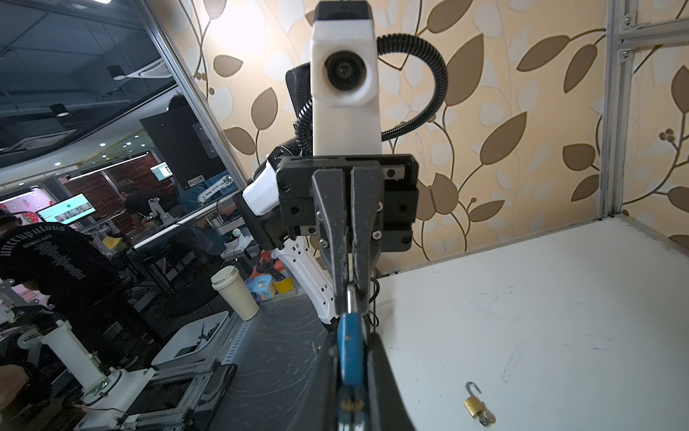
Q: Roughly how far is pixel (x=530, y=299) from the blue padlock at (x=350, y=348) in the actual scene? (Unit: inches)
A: 25.9 inches
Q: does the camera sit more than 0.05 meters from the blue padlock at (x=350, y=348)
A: yes
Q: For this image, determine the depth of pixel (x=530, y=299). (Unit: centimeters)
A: 56.7 centimeters
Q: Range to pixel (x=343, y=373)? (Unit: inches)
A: 2.8 inches
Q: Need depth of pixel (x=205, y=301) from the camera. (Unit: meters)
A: 1.441 meters
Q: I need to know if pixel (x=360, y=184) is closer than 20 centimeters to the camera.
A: yes
